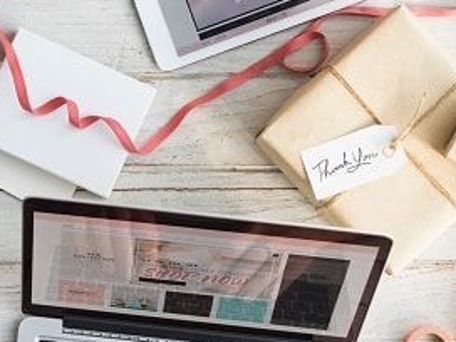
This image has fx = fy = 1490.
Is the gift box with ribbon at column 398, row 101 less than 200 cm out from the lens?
yes

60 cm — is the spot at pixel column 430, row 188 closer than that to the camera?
no

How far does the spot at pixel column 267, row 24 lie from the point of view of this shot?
Roughly 140 cm from the viewpoint.

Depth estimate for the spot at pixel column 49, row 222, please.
129 cm or so.

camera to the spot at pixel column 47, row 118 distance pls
139 cm or so.

